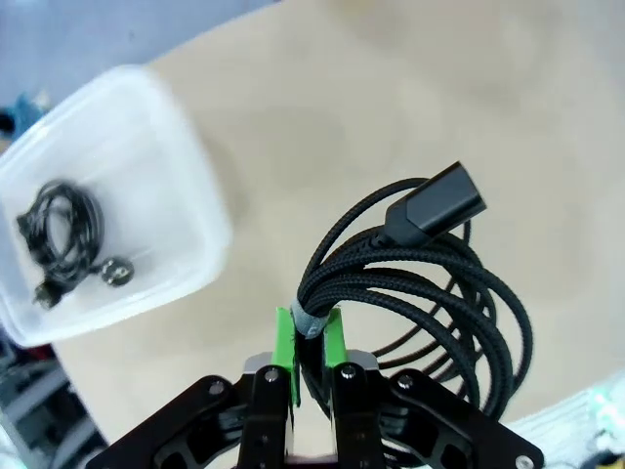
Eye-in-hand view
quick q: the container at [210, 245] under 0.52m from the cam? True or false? true
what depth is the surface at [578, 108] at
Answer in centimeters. Looks like 31.5cm.
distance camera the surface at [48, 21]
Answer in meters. The camera is 1.183m from the surface at [48, 21].
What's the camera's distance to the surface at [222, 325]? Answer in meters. I'd say 0.406m.
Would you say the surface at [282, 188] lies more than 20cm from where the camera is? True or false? true
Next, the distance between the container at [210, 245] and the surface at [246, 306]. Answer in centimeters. Best guess: 14.6cm.
